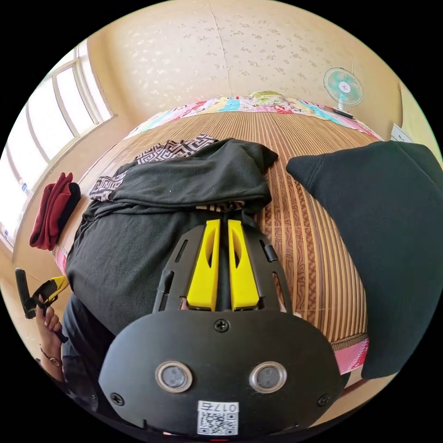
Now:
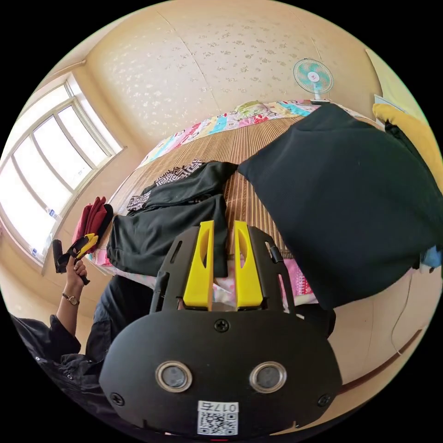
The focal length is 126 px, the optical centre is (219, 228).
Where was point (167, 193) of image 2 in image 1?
[151, 180]
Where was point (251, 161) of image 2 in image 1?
[332, 164]
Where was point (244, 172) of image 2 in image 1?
[310, 177]
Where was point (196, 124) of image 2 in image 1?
[201, 101]
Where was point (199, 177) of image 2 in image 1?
[212, 161]
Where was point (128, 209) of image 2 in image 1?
[92, 197]
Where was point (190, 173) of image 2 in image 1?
[194, 151]
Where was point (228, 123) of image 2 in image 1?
[242, 105]
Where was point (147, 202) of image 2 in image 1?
[118, 190]
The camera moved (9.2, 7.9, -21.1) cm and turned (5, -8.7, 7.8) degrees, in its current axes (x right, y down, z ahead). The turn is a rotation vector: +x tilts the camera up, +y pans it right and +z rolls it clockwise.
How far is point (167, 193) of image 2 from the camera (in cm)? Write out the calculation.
In image 1: (151, 180)
Lens distortion: too large to triangulate
Estimated depth ≈ 50.5 cm
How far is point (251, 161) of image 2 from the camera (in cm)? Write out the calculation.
In image 1: (332, 164)
Lens distortion: too large to triangulate
Estimated depth ≈ 33.2 cm
